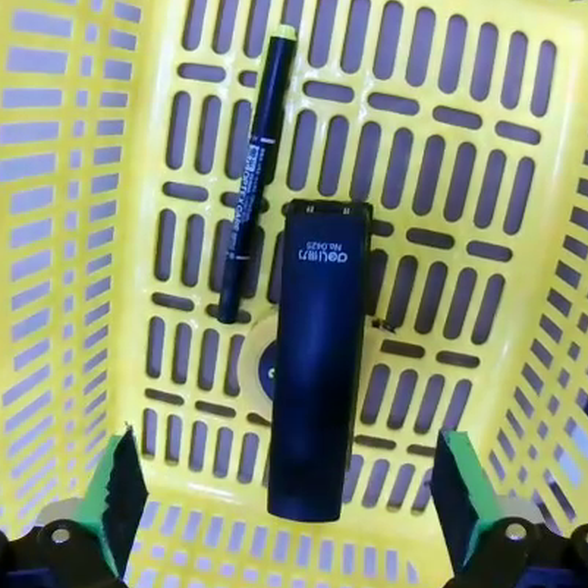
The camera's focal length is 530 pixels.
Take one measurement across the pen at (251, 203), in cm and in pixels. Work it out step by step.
True span ≈ 13.2 cm
Endpoints: (228, 323), (286, 25)
Apparent span = √((286 - 228)² + (323 - 25)²) = 304 px
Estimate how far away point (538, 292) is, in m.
0.22
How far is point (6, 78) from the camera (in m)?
0.14
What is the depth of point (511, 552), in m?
0.08
